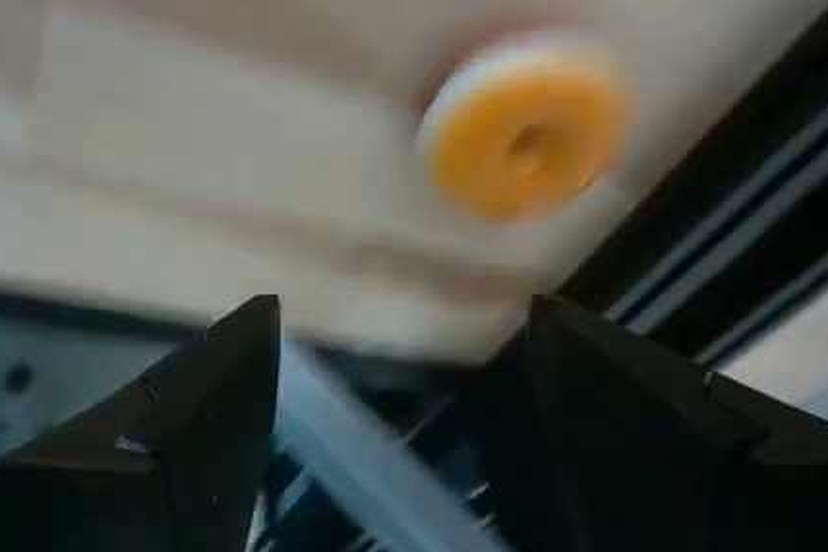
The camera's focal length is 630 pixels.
### Please state the horizontal and vertical adjustment that aligns the gripper's axis with the small orange donut at (521,124).
Right: 1.2 inches; up: 0.9 inches.

### How far past the fingertips, in the pointing direction, is the small orange donut at (521,124)?
2.6 inches.

